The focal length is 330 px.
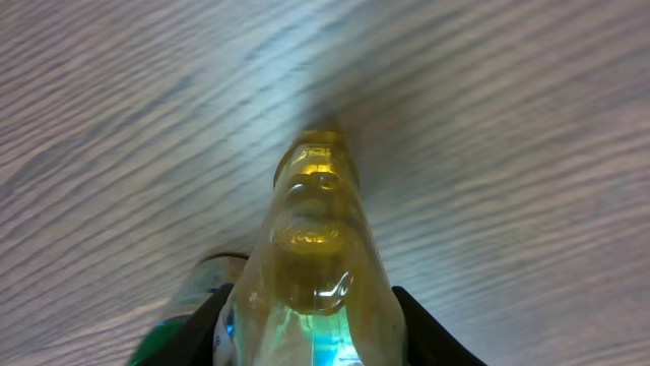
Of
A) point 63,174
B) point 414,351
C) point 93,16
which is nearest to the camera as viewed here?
point 414,351

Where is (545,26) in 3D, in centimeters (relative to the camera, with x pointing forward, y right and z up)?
(16.6, 11.4, 7.9)

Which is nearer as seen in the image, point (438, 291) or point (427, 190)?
point (427, 190)

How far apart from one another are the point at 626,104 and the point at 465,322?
16.1 cm

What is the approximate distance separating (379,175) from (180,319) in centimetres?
12.8

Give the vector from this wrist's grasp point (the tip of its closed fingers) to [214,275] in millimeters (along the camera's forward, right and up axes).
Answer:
(97, -63, -20)

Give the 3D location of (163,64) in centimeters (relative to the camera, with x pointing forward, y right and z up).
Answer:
(17.8, -8.6, 6.3)

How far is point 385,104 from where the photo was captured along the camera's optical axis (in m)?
0.181

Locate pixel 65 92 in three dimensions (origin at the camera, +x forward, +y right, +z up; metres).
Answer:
(0.184, -0.145, 0.051)

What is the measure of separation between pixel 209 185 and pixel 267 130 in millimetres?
50

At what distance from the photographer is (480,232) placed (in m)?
0.204

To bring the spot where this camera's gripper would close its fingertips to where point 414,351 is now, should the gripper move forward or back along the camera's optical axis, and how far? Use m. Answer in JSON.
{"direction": "back", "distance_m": 0.023}

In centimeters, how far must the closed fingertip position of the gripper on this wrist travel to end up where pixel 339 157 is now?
10.0

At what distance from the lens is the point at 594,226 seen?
20.0cm

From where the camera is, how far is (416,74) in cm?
17.5

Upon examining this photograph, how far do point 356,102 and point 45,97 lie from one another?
177 mm

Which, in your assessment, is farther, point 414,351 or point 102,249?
point 102,249

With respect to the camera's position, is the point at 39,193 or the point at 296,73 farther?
the point at 39,193

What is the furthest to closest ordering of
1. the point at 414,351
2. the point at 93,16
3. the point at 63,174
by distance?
1. the point at 63,174
2. the point at 93,16
3. the point at 414,351

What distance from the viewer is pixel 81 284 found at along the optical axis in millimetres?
226

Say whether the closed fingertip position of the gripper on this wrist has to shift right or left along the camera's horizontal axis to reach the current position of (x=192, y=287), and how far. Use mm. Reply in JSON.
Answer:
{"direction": "left", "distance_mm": 72}

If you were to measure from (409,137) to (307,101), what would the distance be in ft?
0.200

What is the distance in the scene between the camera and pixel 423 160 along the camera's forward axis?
0.190 metres

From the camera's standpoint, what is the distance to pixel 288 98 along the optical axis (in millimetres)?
181

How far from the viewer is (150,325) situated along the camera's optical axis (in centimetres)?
23.5

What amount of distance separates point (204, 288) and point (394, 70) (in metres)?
0.156

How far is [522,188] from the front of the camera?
0.194 m
